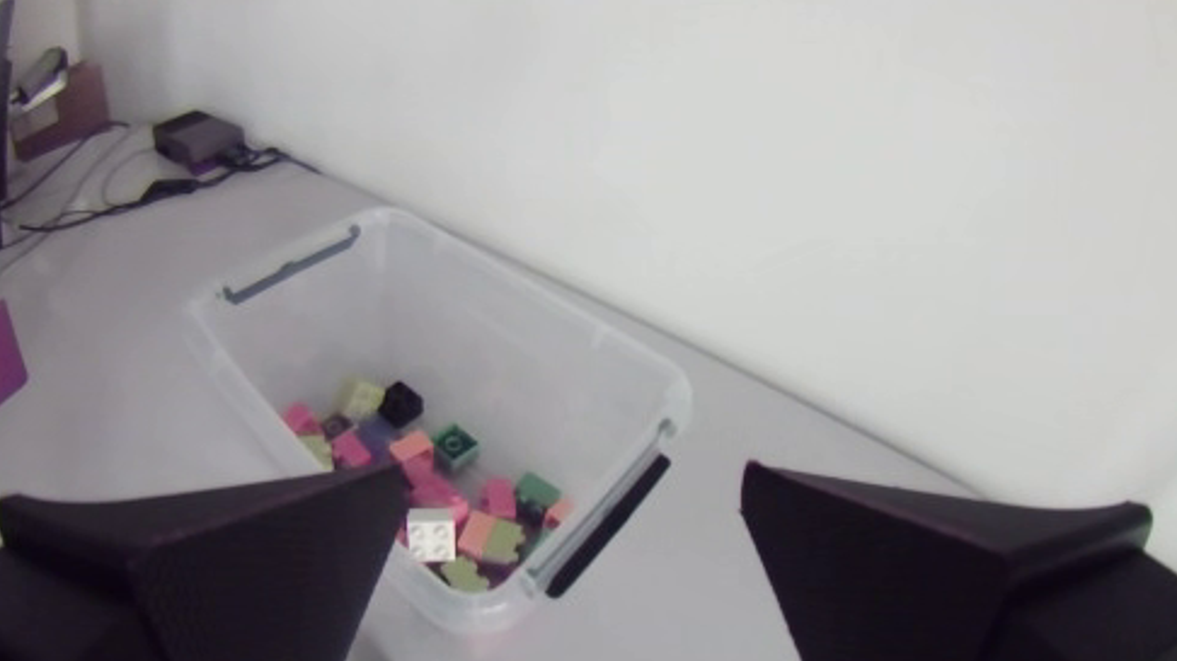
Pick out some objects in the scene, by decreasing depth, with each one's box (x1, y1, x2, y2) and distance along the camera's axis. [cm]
1. green toy brick: [434, 424, 480, 472]; 43.4 cm
2. green toy brick: [516, 472, 562, 525]; 40.1 cm
3. pink toy brick: [332, 431, 373, 467]; 39.8 cm
4. pink toy brick: [480, 477, 516, 521]; 39.3 cm
5. pink toy brick: [412, 472, 470, 525]; 37.8 cm
6. clear plastic bin: [191, 208, 690, 632]; 36.9 cm
7. pink toy brick: [458, 511, 499, 559]; 36.7 cm
8. green toy brick: [482, 518, 526, 567]; 36.4 cm
9. green toy brick: [441, 557, 489, 593]; 33.8 cm
10. white toy brick: [407, 508, 455, 562]; 33.6 cm

